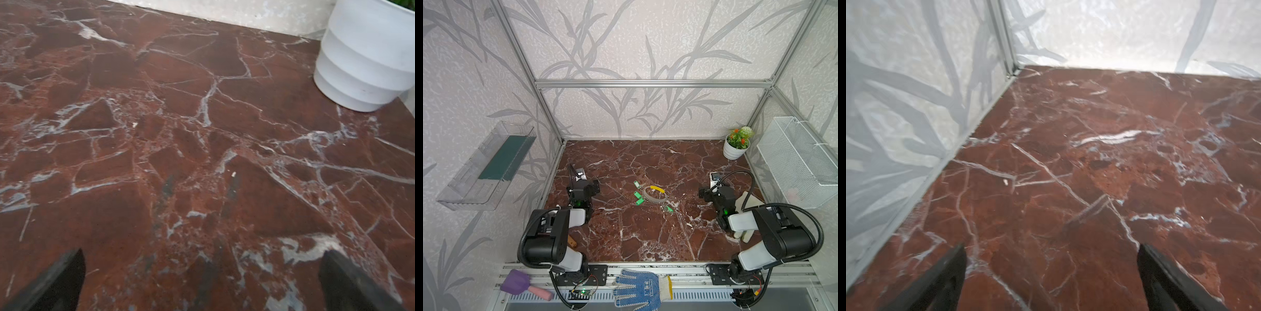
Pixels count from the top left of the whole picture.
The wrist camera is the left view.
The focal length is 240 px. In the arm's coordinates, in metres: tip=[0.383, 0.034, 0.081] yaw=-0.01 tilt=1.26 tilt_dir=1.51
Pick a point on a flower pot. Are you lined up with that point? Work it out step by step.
Flower pot: at (376, 56)
Spot straight below the gripper: (178, 304)
Error right in the image ~ 0.184 m
Error up in the image ~ 0.184 m
Image right, in the arm's axes = (cos(yaw), sin(yaw)) = (cos(-0.01), sin(-0.01)) = (1.000, -0.010)
Image up, in the arm's axes = (-sin(yaw), cos(yaw)) = (0.010, 1.000)
Move = error right * image right + error up * image up = 0.184 * (1.000, -0.010) + 0.184 * (0.010, 1.000) = (0.186, 0.182) m
Target = tip + move = (0.383, 0.034) + (0.186, 0.182) = (0.569, 0.216) m
Distance to move = sqrt(0.186**2 + 0.182**2) = 0.260 m
Lined up (within 0.02 m)? 0.260 >= 0.02, so no
